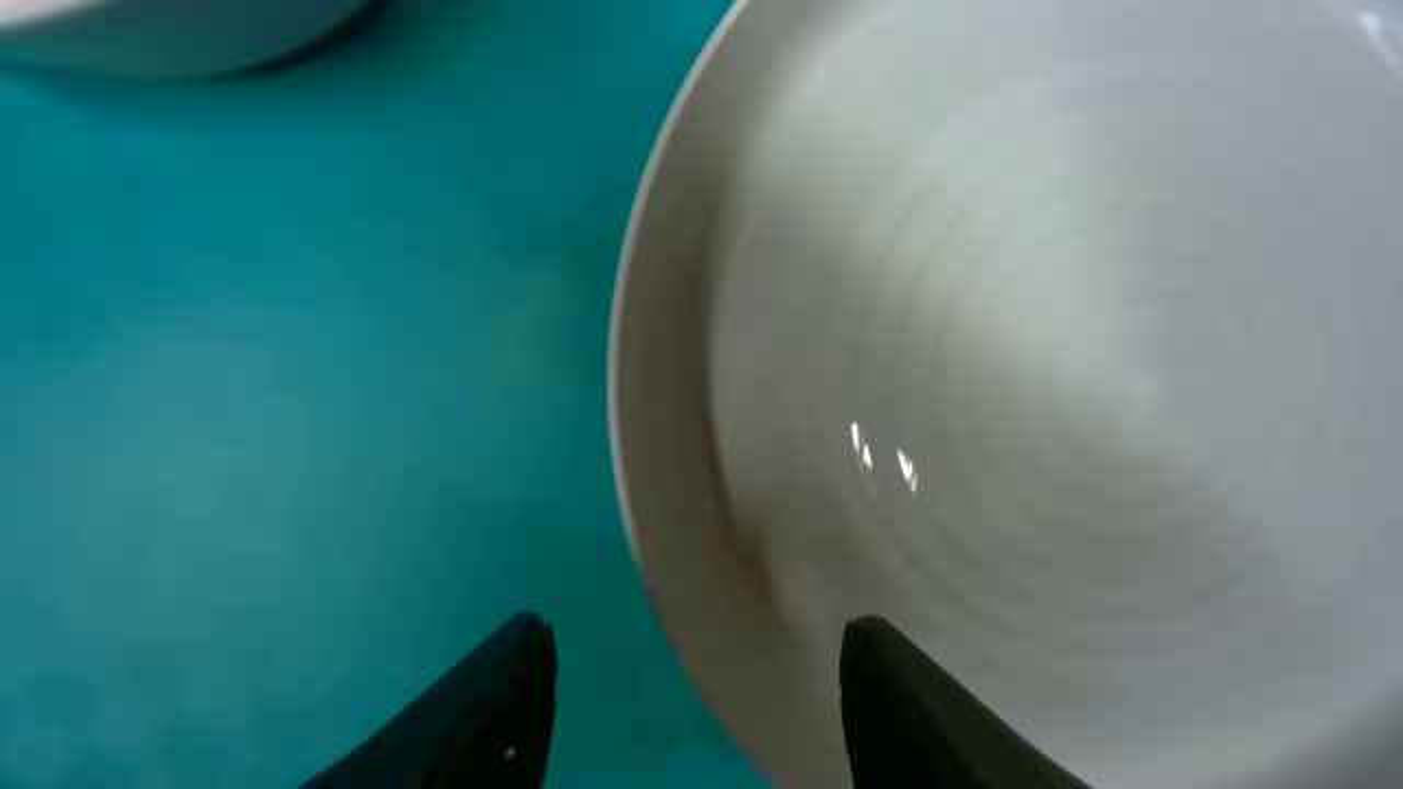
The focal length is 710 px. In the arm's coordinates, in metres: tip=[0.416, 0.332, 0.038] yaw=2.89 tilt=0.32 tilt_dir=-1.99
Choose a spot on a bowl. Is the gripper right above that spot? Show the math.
Bowl: at (1005, 362)
Where the gripper would land: (685, 578)
Error right in the picture: about 0.059 m
Error up in the picture: about 0.036 m
Picture right, in the arm's axes = (cos(yaw), sin(yaw)) = (cos(2.89), sin(2.89)) = (-0.969, 0.249)
Picture up, in the arm's axes = (-sin(yaw), cos(yaw)) = (-0.249, -0.969)
Move = error right * picture right + error up * picture up = 0.059 * (-0.969, 0.249) + 0.036 * (-0.249, -0.969) = (-0.066, -0.020) m
Goal = tip + move = (0.416, 0.332) + (-0.066, -0.020) = (0.350, 0.312) m
Distance to move = sqrt((-0.066)^2 + (-0.020)^2) = 0.069 m
Lined up (within 0.02 m)? 0.069 >= 0.02, so no
